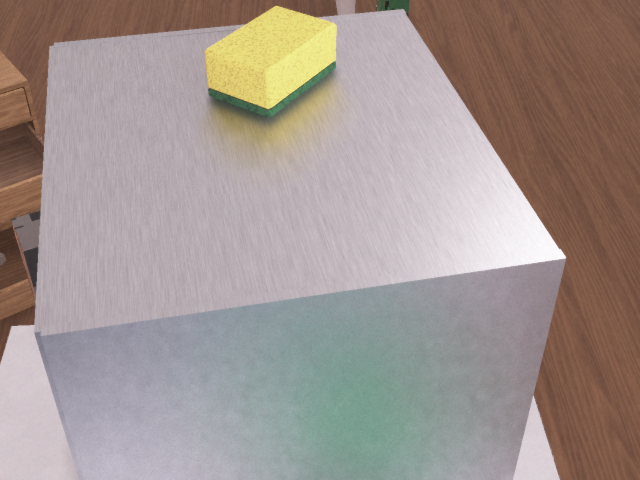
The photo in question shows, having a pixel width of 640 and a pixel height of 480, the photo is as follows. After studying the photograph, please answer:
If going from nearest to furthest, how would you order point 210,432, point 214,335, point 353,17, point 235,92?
1. point 214,335
2. point 210,432
3. point 235,92
4. point 353,17

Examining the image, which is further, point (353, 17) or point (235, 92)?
point (353, 17)

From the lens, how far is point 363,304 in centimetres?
47.7

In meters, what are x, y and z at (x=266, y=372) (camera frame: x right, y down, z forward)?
(-0.031, 0.076, 0.495)

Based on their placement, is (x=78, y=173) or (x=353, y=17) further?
(x=353, y=17)

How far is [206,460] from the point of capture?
1.755ft

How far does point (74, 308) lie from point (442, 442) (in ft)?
0.855

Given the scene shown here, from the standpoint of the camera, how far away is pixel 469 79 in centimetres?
331.3

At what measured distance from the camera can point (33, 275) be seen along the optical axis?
2.748ft

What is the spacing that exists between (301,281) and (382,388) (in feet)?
0.322

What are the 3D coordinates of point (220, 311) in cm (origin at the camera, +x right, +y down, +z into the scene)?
(-5.2, 3.8, 45.7)

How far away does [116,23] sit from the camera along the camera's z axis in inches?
144.86

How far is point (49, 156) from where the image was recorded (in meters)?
0.566

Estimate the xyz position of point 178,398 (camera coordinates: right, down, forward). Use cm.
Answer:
(-8.0, 9.0, 49.4)

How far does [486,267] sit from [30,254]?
50.0cm

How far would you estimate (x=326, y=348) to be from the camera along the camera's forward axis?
493mm

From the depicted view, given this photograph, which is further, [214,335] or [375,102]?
[375,102]

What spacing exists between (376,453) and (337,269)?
0.153 m

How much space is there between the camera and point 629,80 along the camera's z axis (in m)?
3.305

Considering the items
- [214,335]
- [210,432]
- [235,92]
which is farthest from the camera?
[235,92]

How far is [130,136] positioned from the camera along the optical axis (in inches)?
22.99

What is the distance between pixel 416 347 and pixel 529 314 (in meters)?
0.070

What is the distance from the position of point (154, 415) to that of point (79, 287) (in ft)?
0.287
